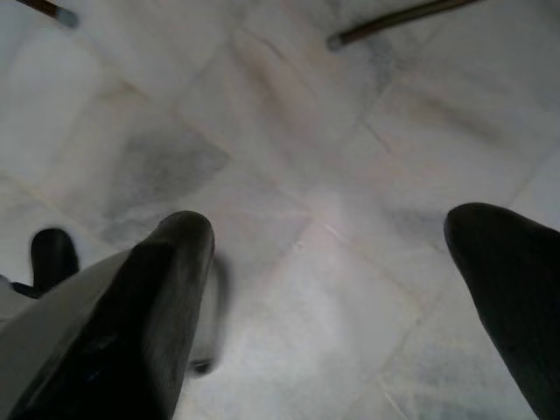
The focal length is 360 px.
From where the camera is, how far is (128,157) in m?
0.612

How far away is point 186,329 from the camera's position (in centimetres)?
8.1

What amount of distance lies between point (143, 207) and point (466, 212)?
1.938 ft

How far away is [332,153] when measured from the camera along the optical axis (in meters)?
0.645

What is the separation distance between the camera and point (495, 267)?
0.080 m

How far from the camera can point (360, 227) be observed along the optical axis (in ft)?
2.114

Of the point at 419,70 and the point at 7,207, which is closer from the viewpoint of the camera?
the point at 7,207

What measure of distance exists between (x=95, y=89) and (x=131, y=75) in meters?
0.065

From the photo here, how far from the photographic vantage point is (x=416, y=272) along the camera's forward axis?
65.0 cm

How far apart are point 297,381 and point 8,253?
0.538m

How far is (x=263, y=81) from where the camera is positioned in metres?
0.639

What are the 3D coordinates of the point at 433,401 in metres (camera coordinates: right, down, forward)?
(0.280, 0.356, 0.641)

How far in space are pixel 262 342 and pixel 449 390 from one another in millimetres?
356

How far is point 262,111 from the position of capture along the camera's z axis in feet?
2.089

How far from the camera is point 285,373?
623mm

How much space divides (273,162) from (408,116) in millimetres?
268

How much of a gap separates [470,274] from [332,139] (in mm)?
575

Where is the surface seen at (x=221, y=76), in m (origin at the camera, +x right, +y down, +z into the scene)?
(-0.104, -0.231, 0.632)

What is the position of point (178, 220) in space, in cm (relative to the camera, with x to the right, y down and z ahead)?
(-2.8, 0.4, 9.6)
